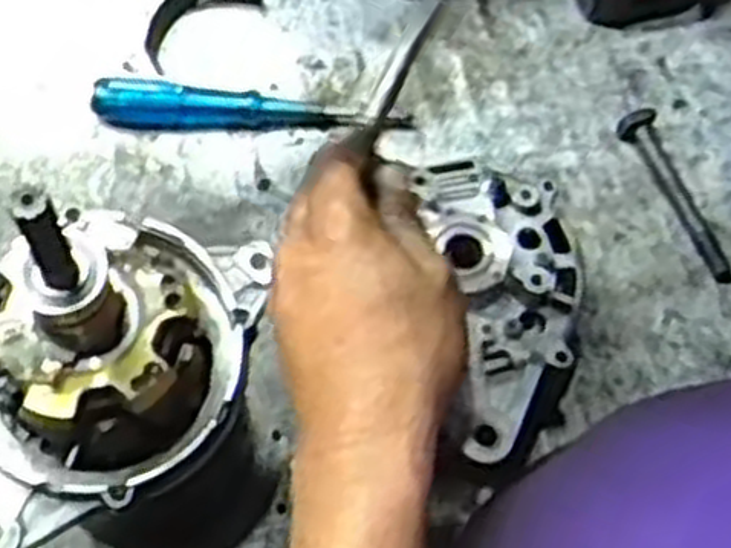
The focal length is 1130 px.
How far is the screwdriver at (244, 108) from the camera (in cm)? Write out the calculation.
Opposite edges: (94, 114), (362, 114)
Real size parallel to the image plane ≈ 16.7 cm
Size in the image = 362 - 94 = 268 px
Distance = focal length × real size / size in the image = 1130 × 16.7 / 268 = 70.4 cm
